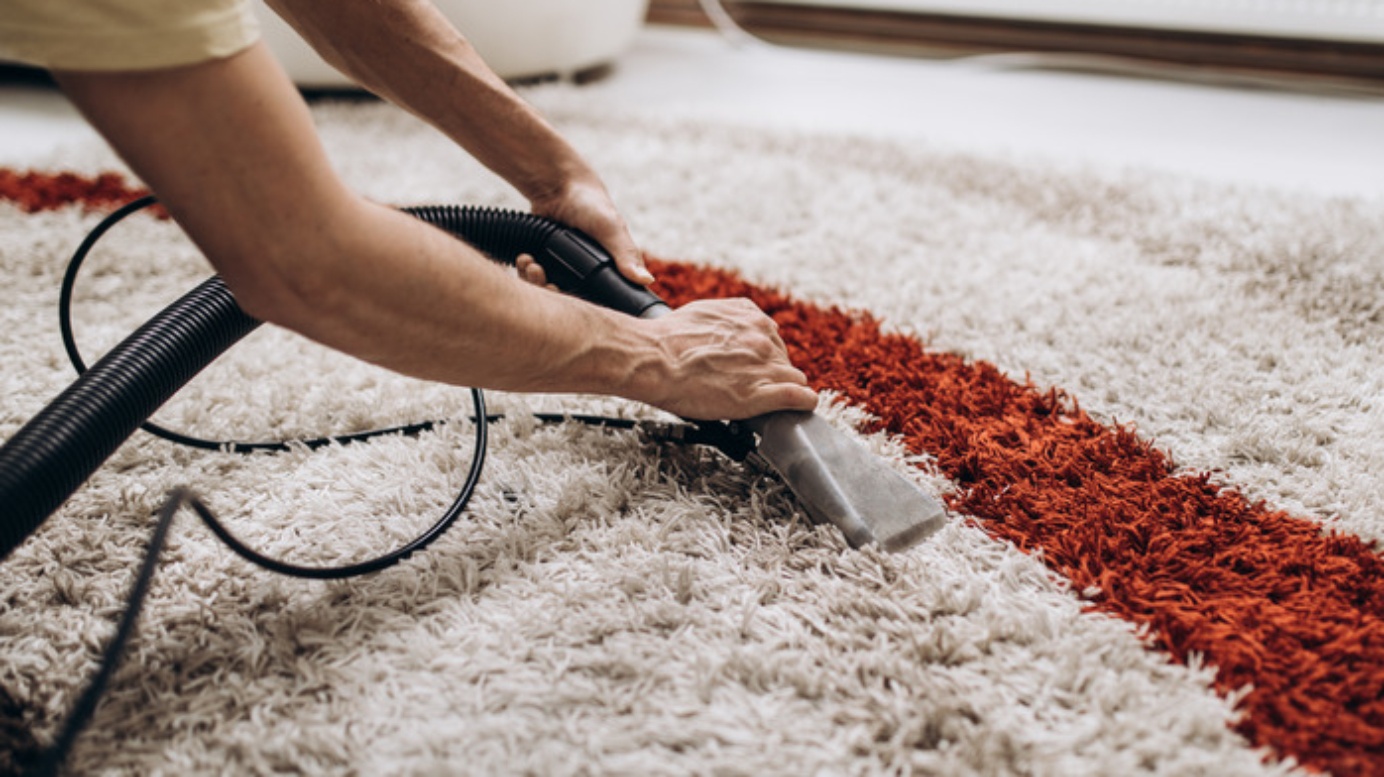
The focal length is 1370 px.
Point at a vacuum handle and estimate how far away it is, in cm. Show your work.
Location: (593, 274)
Edges: (544, 244), (657, 314)
Apparent size = sqrt((657 - 544)^2 + (314 - 244)^2) = 133 px
Real size: about 9.0 cm
Depth = focal length * real size / apparent size = 1370 * 9.0 / 133 = 92.7 cm
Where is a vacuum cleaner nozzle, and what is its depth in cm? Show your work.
Location: (845, 482)
Edges: (752, 421), (926, 538)
Apparent size = sqrt((926 - 752)^2 + (538 - 421)^2) = 210 px
Real size: about 12.7 cm
Depth = focal length * real size / apparent size = 1370 * 12.7 / 210 = 82.9 cm
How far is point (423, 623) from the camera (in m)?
0.76
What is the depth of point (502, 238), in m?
0.93
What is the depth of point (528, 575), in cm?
79.4
